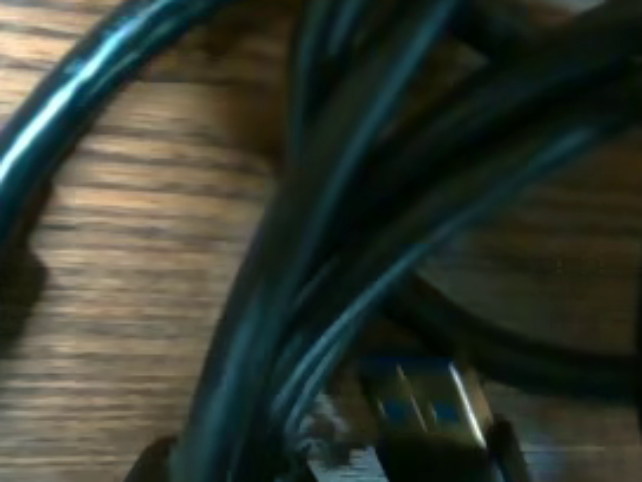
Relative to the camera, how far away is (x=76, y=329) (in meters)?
0.085

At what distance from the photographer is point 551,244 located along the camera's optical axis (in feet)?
0.342

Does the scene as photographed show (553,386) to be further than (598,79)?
Yes

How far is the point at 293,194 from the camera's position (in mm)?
72

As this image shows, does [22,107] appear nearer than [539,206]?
Yes

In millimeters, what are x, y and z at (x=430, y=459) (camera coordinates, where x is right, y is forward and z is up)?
(13, 97, -27)

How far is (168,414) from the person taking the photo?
0.093 metres

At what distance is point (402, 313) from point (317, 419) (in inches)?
0.82

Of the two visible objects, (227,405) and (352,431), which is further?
(352,431)

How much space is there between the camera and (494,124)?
3.06 inches

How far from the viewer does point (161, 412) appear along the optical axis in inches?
3.65

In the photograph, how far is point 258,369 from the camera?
2.91 inches

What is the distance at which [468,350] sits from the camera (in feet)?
0.307

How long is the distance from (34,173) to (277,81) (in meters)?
0.028

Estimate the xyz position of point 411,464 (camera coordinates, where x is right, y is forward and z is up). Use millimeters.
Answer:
(11, 99, -28)

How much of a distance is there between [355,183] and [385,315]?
0.95 inches

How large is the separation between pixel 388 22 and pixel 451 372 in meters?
0.042

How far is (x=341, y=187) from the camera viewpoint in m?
0.072

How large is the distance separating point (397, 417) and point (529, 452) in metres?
0.031

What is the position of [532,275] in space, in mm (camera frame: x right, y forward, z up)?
(27, 105, -4)
